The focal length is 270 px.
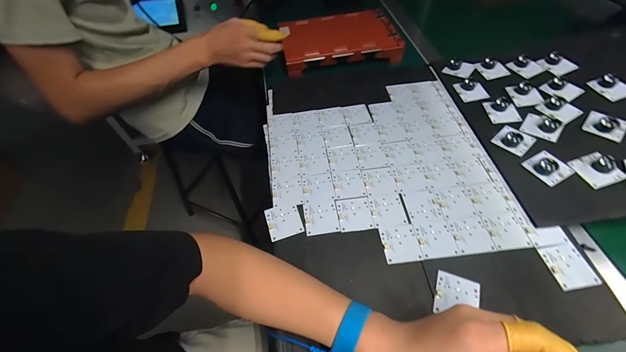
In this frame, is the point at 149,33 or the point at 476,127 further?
the point at 149,33

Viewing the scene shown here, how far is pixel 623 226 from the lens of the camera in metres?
0.33

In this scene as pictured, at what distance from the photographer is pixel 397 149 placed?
1.387 ft

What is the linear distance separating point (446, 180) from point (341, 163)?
0.15m

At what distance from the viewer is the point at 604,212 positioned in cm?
33.3

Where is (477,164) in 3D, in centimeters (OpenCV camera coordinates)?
(24.1, -1.7, 39.8)

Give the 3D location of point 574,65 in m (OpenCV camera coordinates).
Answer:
(0.451, -0.191, 0.469)

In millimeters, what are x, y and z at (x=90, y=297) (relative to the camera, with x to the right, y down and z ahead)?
(-190, 103, 232)

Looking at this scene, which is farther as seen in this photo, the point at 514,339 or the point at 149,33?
the point at 149,33

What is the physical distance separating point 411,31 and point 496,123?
0.74 m

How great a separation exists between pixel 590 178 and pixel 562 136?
0.242 ft

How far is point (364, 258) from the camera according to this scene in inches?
12.98

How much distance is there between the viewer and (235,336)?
1.504 ft

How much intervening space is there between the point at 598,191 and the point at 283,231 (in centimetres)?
40.6

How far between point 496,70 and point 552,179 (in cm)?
23.5

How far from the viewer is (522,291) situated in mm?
299

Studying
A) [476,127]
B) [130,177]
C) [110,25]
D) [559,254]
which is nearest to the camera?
[559,254]

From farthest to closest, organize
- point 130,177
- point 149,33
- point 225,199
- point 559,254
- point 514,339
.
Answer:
1. point 130,177
2. point 225,199
3. point 149,33
4. point 559,254
5. point 514,339

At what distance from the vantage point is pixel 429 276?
0.31 m

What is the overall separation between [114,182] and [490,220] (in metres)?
1.65

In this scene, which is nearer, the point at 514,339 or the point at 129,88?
the point at 514,339

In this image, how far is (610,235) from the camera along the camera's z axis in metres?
0.33

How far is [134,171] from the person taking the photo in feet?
4.64
